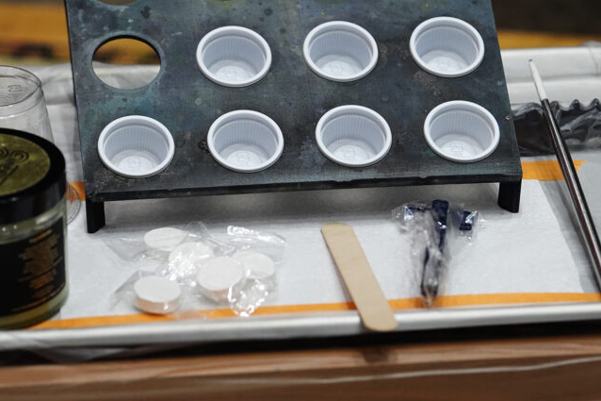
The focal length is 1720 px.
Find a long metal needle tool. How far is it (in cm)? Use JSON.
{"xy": [576, 193], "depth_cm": 97.0}
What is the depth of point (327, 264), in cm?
94.1
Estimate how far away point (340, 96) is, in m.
0.987
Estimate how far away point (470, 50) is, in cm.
102.3
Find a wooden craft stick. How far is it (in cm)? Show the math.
Pixel: (358, 277)
Edge pixels: (332, 224), (385, 330)
Apparent size = sqrt((385 - 332)^2 + (330 - 224)^2) = 119 px
Physical size: about 6.3 cm
Distance = focal length * physical size / apparent size = 1720 * 6.3 / 119 = 91.1 cm
